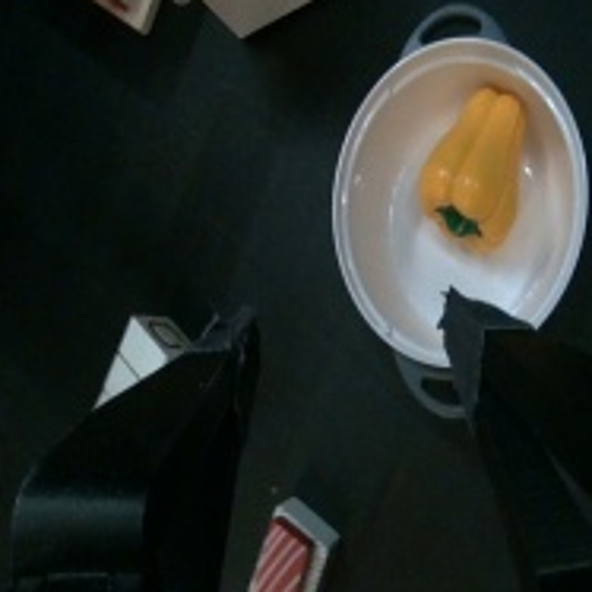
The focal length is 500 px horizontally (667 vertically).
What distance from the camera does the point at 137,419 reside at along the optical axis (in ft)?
0.29

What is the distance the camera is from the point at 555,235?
0.23 m

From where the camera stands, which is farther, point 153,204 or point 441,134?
point 153,204

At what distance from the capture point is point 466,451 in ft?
0.86

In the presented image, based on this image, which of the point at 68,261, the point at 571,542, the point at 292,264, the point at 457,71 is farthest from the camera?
the point at 68,261

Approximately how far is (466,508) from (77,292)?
0.32m

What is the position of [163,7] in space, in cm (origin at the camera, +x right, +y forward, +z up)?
(-10.5, 39.1, 17.1)

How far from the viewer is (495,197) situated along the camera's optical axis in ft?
0.74

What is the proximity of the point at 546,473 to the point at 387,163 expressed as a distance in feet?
0.57

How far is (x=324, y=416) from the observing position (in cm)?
30.0

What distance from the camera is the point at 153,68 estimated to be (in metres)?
0.39

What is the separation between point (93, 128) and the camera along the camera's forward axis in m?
0.42

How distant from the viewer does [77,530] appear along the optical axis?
73mm

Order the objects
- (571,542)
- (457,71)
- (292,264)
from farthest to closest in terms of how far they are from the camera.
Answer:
(292,264)
(457,71)
(571,542)

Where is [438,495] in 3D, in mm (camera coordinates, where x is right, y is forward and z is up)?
(77, 266, -80)

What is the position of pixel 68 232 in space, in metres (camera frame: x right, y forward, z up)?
(-0.188, 0.421, 0.040)

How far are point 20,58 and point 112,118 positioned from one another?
14.3 centimetres

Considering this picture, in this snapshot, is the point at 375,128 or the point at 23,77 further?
the point at 23,77

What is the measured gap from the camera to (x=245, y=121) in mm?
343

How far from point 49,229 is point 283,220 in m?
0.23

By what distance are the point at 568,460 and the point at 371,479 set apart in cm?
20.9

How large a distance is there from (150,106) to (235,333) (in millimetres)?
304

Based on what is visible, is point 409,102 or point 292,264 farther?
point 292,264
